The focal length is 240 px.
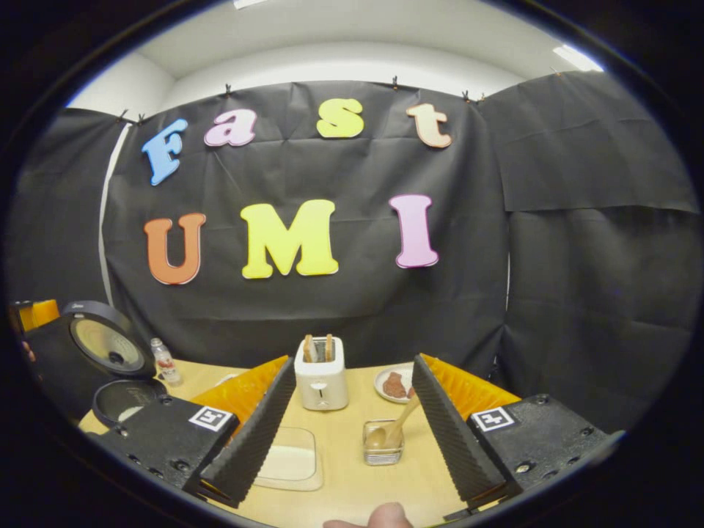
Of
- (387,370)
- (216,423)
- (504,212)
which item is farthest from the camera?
(504,212)

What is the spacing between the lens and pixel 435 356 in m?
0.891

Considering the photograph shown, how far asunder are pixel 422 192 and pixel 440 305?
0.526 metres

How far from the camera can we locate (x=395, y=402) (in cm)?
52.7

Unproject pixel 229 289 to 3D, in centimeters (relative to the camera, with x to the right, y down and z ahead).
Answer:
(-45.8, 10.5, 79.5)

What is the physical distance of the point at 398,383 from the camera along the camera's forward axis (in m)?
0.614

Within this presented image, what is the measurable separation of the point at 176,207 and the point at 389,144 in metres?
0.944

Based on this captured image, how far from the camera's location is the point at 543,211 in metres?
0.716

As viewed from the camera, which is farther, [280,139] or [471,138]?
[471,138]

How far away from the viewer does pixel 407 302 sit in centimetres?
87.7

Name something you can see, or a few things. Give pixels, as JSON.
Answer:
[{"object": "chopstick holder", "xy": [383, 447]}]

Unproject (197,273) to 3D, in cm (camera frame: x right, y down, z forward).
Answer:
(-59.2, 4.0, 76.4)

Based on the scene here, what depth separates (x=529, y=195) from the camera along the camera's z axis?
2.547 ft

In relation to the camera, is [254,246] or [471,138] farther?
[471,138]

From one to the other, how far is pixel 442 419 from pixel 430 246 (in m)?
0.868

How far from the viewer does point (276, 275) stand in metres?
0.835

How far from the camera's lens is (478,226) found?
90.8 centimetres

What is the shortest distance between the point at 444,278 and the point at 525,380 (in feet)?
2.233
